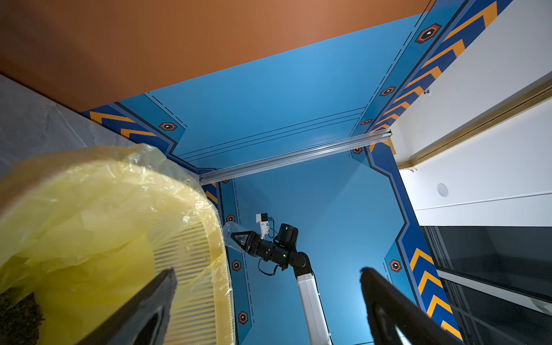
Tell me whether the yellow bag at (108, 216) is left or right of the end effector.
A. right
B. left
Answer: B
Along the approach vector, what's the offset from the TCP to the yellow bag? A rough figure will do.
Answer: 3 inches
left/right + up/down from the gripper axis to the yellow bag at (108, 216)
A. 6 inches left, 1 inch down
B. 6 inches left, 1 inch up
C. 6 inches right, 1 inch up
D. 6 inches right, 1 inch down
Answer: A
